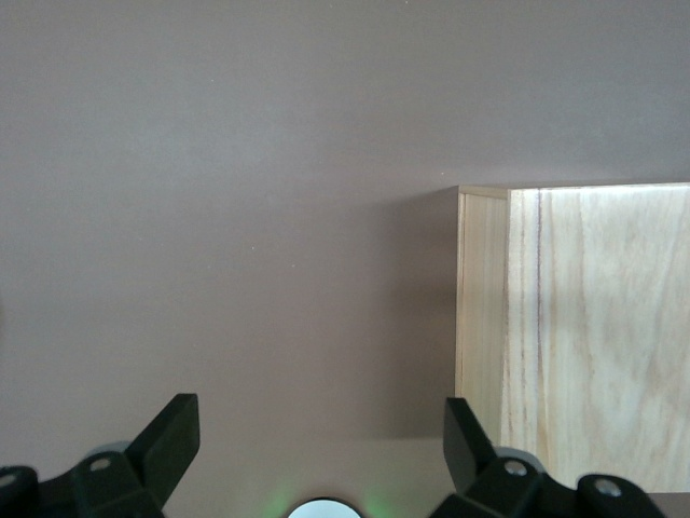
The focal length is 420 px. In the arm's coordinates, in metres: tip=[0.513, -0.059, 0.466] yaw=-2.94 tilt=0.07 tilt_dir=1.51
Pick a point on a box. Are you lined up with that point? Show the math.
Box: at (582, 323)
Where the gripper would land: (347, 255)
Offset right in the picture ≈ 0.247 m
Offset up in the picture ≈ -0.046 m
Picture right, in the arm's axes = (cos(yaw), sin(yaw)) = (cos(-2.94), sin(-2.94)) = (-0.980, -0.200)
Picture up, in the arm's axes = (-sin(yaw), cos(yaw)) = (0.200, -0.980)
Move = offset right × picture right + offset up × picture up = 0.247 × (-0.980, -0.200) + (-0.046) × (0.200, -0.980) = (-0.251, -0.004) m
New position = tip + move = (0.513, -0.059) + (-0.251, -0.004) = (0.262, -0.063) m
Length of the move = √((-0.251)² + (-0.004)²) = 0.251 m
Lined up (within 0.02 m)? 0.251 ≥ 0.02, so no
